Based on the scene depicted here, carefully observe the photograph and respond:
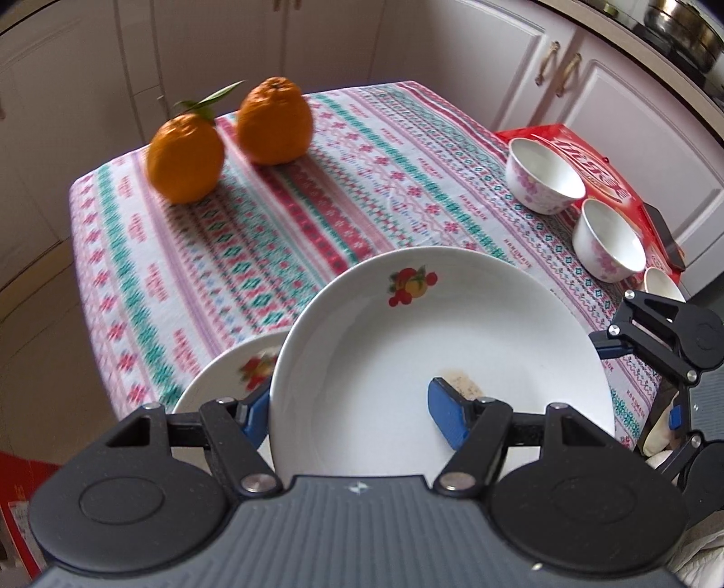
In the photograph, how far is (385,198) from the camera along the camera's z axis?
12.98 inches

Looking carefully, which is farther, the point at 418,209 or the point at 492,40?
the point at 492,40

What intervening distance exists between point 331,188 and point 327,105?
0.608 feet

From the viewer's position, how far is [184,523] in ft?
0.147

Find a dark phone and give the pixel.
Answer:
[665, 235]

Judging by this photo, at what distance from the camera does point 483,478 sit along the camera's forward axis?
61 millimetres

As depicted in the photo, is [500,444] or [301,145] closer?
[500,444]

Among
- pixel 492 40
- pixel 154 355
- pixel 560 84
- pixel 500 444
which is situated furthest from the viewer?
pixel 492 40

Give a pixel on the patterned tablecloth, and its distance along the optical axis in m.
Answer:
[317,204], 0.308 m

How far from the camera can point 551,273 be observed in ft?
1.065

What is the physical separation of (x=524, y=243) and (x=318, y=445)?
1.027 ft

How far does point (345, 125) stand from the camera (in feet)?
1.279

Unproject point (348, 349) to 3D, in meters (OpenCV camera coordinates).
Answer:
(-0.005, 0.021, 0.158)

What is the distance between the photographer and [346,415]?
0.483ft

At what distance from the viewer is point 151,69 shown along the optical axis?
0.578 meters

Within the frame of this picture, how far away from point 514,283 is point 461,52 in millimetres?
965

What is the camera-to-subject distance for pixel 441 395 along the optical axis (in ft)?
0.435

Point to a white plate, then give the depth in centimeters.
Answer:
(453, 344), 17.5 centimeters

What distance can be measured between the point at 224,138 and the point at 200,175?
0.382 feet

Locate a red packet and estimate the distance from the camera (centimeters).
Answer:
(588, 154), 54.5 centimeters

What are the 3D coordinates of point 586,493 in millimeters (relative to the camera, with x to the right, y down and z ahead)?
(46, 38, 48)
